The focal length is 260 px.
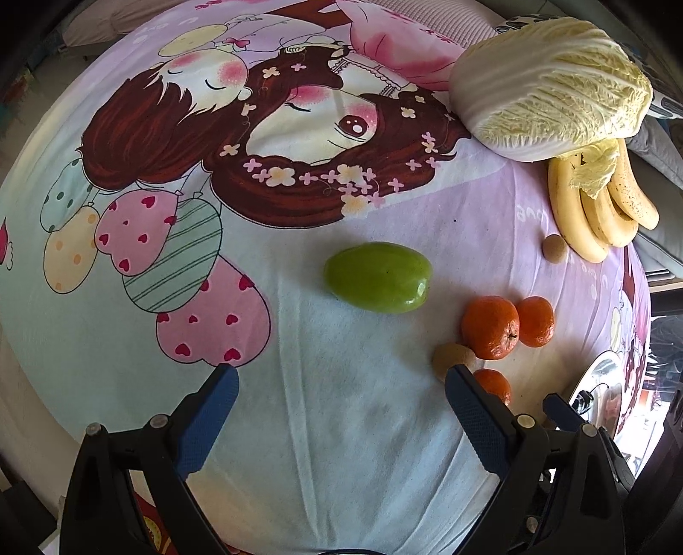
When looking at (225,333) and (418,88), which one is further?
(418,88)

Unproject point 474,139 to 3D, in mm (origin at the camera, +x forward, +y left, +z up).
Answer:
(176, -117, 134)

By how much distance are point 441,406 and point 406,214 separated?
0.402ft

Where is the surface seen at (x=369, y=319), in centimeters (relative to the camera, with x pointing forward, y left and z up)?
(14.3, -1.6, -1.5)

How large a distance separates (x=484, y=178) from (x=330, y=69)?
0.149 metres

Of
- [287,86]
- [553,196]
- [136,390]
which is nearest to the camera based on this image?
[136,390]

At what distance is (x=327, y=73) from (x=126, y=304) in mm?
214

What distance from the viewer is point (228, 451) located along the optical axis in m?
0.120

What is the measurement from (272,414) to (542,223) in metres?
0.257

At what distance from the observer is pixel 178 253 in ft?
0.412

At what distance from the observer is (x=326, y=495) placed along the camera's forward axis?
0.127m

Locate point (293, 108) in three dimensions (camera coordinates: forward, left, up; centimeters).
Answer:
(14.6, 3.2, 12.8)

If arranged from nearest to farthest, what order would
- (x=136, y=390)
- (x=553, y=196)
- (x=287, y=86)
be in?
(x=136, y=390) < (x=287, y=86) < (x=553, y=196)

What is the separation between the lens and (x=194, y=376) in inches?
4.78

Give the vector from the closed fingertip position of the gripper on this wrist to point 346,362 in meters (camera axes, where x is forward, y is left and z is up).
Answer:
(0.008, -0.003, -0.003)

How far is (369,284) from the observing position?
12.1 cm

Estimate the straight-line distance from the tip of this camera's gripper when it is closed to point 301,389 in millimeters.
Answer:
27

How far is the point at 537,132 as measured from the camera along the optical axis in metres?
0.116

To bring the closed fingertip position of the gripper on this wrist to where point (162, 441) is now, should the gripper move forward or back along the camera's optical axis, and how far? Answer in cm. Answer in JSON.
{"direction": "back", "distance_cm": 7.6}

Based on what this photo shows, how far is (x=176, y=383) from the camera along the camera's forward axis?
11.9cm

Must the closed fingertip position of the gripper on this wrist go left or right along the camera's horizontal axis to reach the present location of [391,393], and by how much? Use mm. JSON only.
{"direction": "right", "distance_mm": 29}

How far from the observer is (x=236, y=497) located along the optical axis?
0.380 ft

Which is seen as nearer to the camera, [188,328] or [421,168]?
[188,328]

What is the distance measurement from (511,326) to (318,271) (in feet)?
0.380

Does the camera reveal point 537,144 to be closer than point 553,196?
Yes

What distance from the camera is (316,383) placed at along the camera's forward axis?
13.4 centimetres

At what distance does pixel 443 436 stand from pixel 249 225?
178 mm
